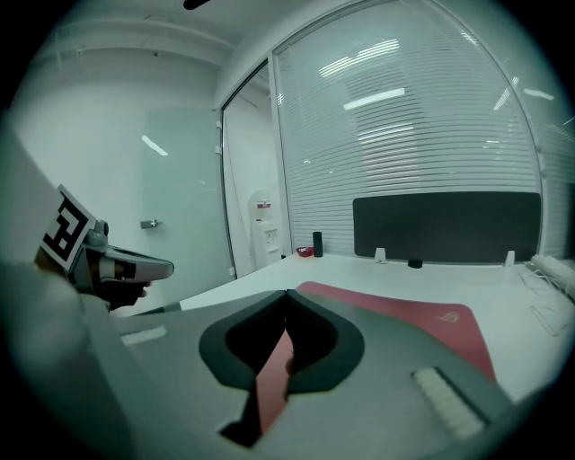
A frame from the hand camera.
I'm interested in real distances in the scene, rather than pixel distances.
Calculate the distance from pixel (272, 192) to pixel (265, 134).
They're about 1.0 meters apart.
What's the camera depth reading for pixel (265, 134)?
Maybe 2.0 meters.
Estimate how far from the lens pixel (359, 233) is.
Its depth is about 0.5 meters.
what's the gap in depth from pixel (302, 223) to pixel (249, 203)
Something like 1.2 meters.
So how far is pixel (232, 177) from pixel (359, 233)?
It's about 1.7 meters.
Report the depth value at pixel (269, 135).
Looks like 2.1 meters.
